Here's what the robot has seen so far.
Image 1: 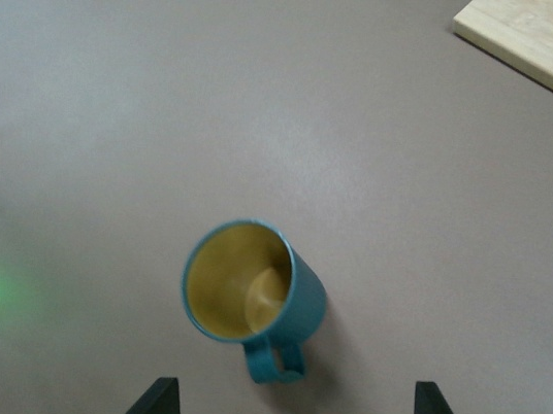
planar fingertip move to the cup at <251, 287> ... 54 mm left, then 12 mm up.
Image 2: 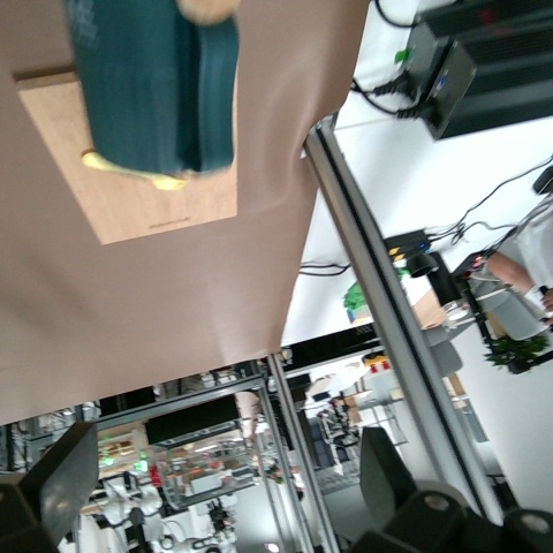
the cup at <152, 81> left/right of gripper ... Left.
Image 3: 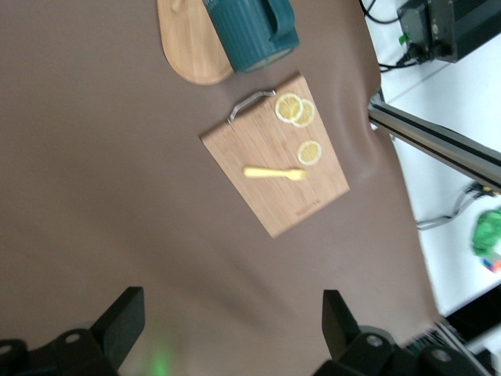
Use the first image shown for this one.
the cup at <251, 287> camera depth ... 361 mm.
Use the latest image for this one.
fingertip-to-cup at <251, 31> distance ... 244 mm.
